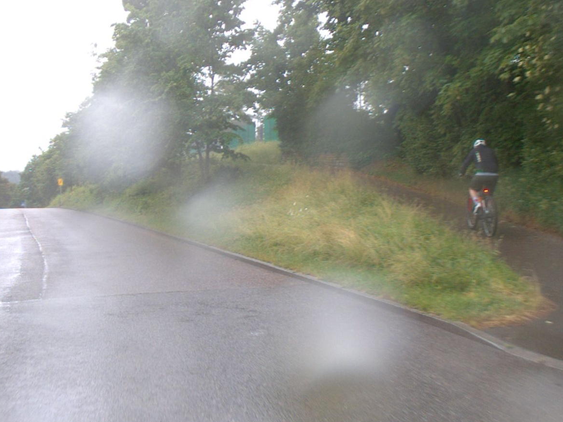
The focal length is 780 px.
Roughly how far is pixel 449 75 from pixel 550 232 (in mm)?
7409

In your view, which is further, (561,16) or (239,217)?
(239,217)

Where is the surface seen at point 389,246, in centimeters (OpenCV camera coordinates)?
(159, 50, 1156)

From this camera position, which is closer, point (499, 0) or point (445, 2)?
point (499, 0)

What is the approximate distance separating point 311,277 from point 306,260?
1198mm

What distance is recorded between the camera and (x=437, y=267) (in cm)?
970

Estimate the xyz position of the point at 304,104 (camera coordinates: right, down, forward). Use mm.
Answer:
(1055, -4599, 35234)

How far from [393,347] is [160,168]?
107 ft

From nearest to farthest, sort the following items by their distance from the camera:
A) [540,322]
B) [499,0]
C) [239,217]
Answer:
[540,322]
[499,0]
[239,217]

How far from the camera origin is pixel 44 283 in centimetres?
1171

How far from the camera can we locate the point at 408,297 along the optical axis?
29.7 ft

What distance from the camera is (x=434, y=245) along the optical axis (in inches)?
404

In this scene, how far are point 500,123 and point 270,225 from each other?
640 centimetres

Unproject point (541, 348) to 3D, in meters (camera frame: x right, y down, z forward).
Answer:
(2.27, 1.14, 6.86)

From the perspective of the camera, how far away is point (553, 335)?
7235 millimetres

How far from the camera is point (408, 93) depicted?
22.5 m

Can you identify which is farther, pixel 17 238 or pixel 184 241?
pixel 17 238

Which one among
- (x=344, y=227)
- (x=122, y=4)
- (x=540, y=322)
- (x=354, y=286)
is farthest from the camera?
(x=122, y=4)

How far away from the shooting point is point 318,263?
1236 cm

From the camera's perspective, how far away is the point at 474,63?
17.1m

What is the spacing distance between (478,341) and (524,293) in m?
1.47

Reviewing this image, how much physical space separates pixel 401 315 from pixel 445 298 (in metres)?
0.55

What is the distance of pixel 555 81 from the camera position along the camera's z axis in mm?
15018
